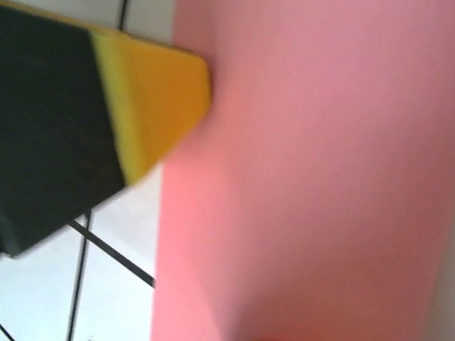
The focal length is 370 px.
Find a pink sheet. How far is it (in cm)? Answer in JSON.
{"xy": [309, 196], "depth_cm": 9.6}
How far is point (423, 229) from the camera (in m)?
0.083
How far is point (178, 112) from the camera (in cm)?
9.8
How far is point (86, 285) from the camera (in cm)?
16.6
